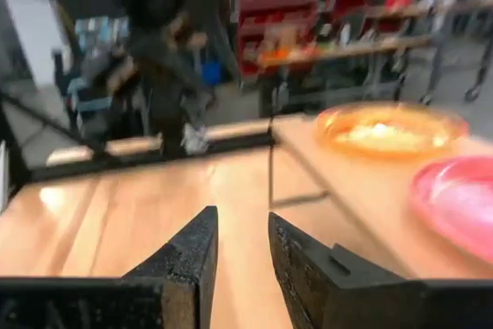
[INFO] the orange plate at (380, 129) ahead of fingertips along the tool axis: 0.266 metres
[INFO] distance, fingertips to the pink plate at (456, 196): 0.205 metres
[INFO] fingertip-to-orange plate at (380, 129) lateral offset: 0.203 metres right
